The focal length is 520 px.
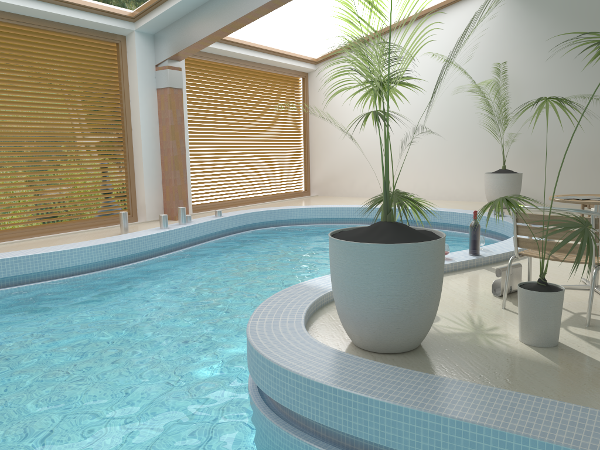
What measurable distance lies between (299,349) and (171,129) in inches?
259

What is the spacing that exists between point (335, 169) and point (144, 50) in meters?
5.62

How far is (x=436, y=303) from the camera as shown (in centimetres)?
285

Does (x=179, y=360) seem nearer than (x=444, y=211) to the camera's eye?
Yes

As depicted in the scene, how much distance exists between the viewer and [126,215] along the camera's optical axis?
7.34 meters

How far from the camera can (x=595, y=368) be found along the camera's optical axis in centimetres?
264

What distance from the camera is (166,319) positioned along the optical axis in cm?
439

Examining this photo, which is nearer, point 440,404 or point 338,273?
point 440,404

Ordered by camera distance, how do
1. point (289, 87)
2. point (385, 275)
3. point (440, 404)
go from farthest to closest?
point (289, 87)
point (385, 275)
point (440, 404)

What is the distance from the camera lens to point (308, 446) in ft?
8.04

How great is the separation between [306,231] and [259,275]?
3.23 m

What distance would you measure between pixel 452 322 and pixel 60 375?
8.34 feet

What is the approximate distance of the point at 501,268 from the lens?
3.91 m

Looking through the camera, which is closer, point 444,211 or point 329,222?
point 444,211

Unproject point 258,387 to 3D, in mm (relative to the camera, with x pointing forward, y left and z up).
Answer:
(2787, 222, -869)

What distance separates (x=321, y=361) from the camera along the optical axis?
260 centimetres

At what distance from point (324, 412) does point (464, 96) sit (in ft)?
31.5

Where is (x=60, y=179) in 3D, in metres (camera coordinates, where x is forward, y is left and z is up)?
(16.75, 7.72, 1.48)

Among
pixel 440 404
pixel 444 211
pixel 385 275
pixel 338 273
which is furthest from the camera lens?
pixel 444 211

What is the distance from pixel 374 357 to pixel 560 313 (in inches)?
42.6

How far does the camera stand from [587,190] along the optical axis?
9666mm

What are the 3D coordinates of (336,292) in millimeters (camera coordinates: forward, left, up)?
(2923, -203, -381)

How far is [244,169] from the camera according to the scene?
11.3m
